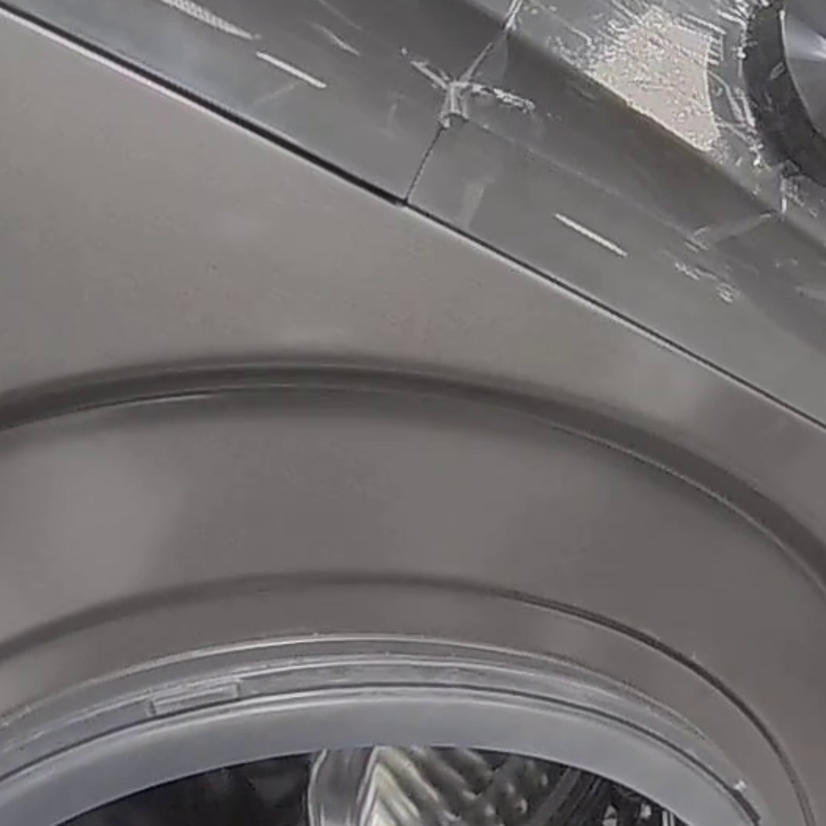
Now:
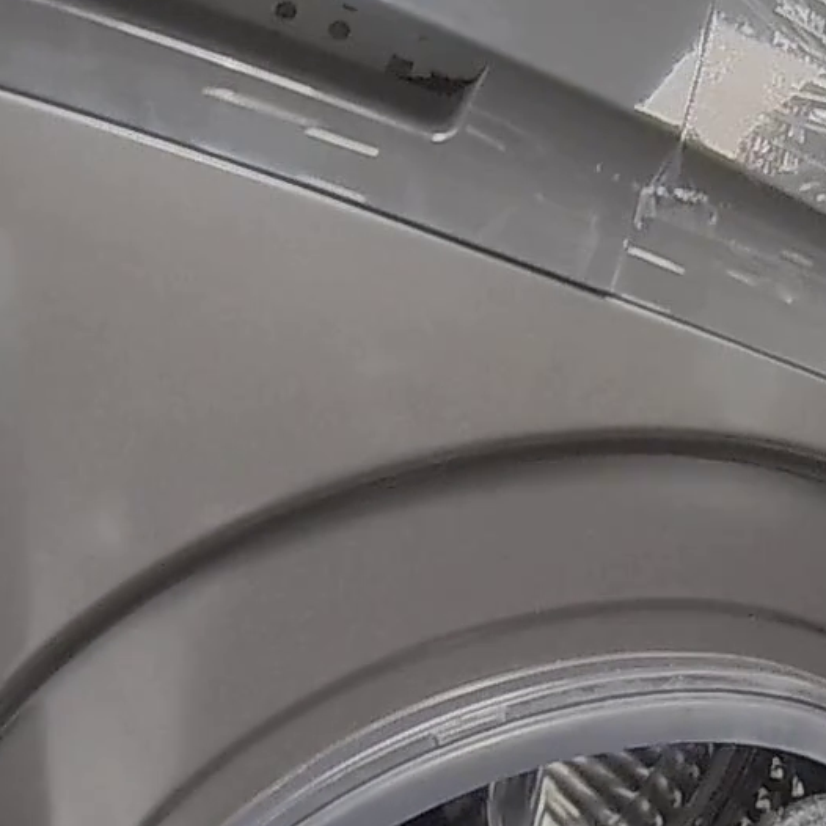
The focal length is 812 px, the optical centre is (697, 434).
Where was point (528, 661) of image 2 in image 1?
[275, 630]
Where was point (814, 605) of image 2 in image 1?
[631, 606]
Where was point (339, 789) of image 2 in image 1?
[43, 750]
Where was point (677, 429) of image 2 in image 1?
[471, 374]
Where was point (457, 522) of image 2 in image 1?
[200, 452]
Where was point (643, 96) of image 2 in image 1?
out of view
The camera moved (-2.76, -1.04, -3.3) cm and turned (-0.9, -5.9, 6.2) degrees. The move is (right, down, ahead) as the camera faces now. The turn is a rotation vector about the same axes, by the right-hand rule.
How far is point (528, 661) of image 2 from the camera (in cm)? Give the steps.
In image 1: (275, 630)
Lens distortion: too large to triangulate
Depth ~ 21.4 cm
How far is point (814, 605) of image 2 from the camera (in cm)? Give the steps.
In image 1: (631, 606)
Lens distortion: small
Corrected for the turn = (631, 606) rotated by (0.9, 5.9, -6.2) degrees = (733, 594)
Disparity in x = 733 - 814 = -81 px
Pixels from centre = 733 - 697 = 36 px
Depth = (focal length * move right - pixels from centre * move ahead) / disparity = (812 * (-2.76) - 36 * (-3.3)) / (-81) = (-2241.12 - (-118.8)) / (-81) = -2122.32 / (-81) = 26.2 cm
